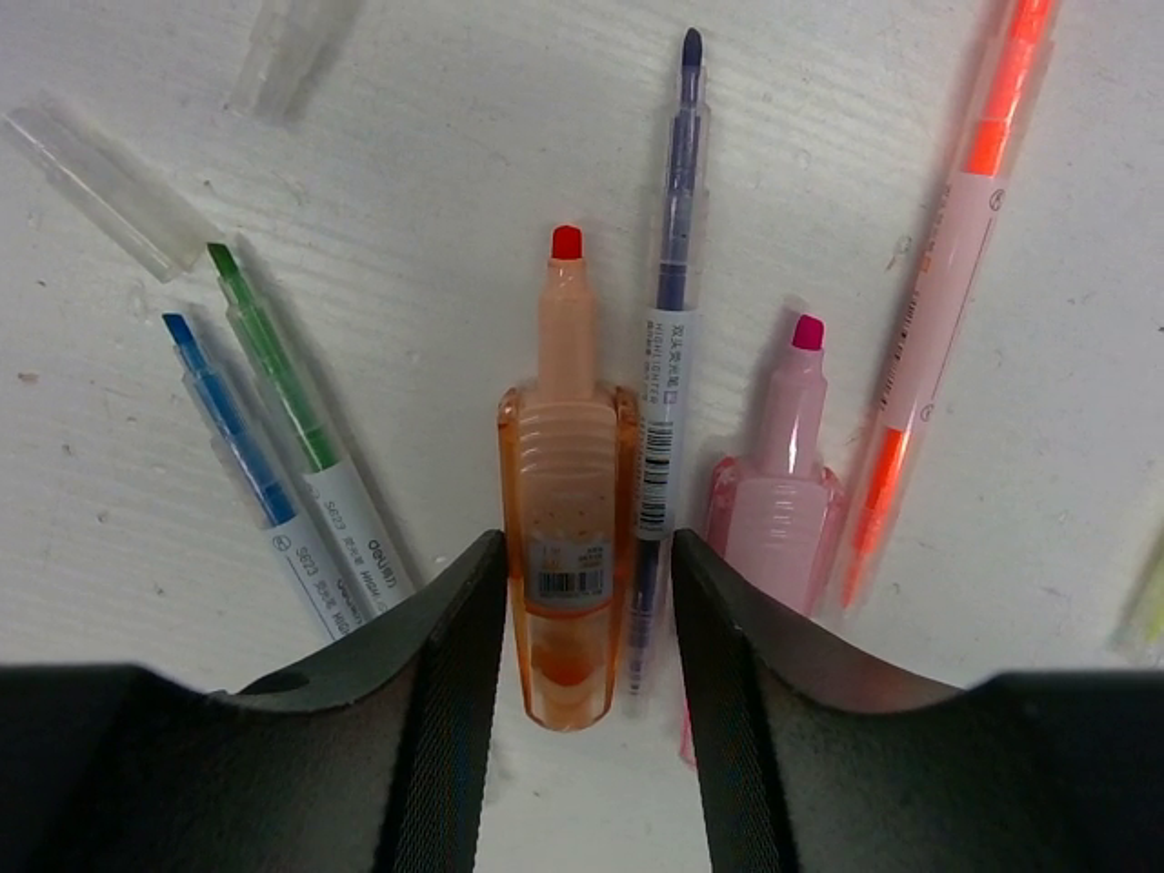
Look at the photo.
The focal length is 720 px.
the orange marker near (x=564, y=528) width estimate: 2.7 centimeters
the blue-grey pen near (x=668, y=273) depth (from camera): 13.2 centimeters
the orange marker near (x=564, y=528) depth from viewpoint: 13.8 centimeters
